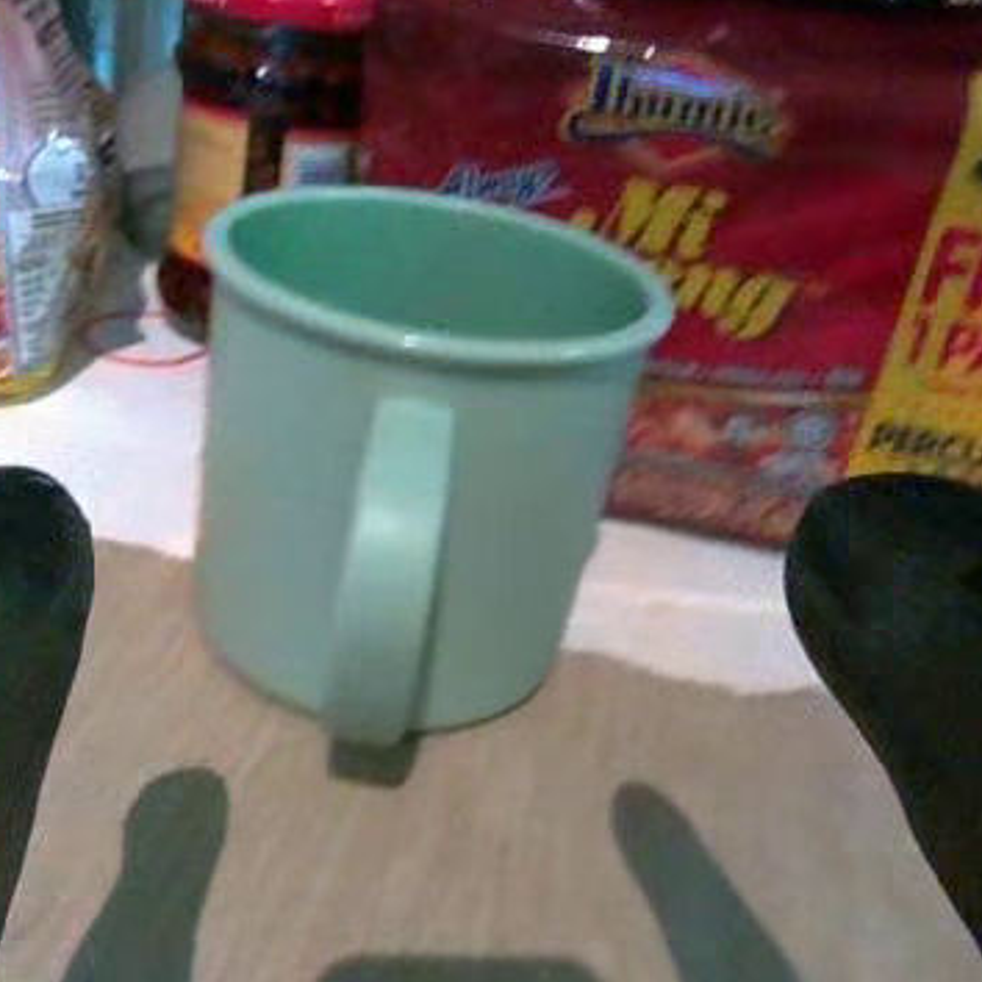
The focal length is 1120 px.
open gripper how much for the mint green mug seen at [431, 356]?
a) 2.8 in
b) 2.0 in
a
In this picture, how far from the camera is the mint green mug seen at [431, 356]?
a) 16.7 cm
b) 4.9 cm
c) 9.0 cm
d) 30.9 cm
a
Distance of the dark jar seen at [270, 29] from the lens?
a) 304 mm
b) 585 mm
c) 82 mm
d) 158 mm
a
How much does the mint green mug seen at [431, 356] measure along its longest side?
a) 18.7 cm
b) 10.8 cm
b
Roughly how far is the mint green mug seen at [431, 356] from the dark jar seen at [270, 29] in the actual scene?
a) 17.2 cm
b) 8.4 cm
a
